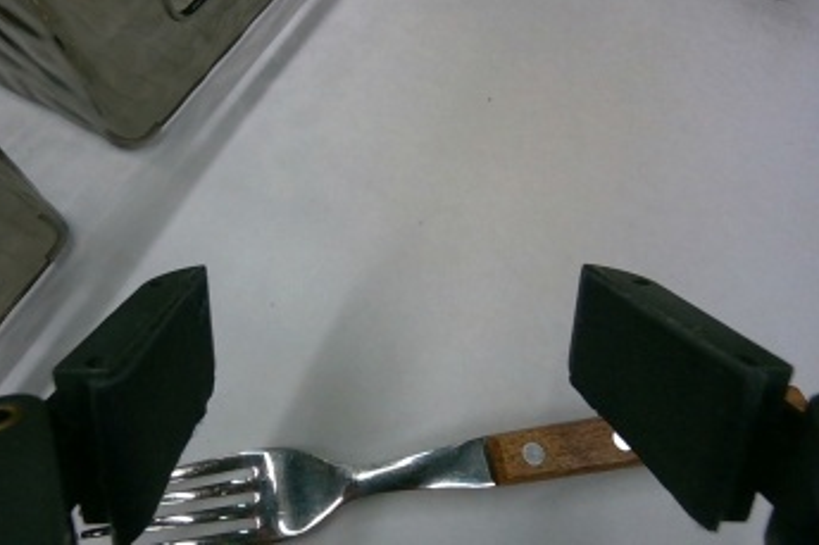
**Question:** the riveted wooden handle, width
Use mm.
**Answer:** 13 millimeters

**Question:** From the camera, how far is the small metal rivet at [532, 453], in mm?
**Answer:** 139 millimeters

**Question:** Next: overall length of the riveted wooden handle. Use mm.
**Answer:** 36 millimeters

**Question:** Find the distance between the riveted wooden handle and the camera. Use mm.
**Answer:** 140 millimeters

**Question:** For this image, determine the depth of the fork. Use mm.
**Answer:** 140 millimeters

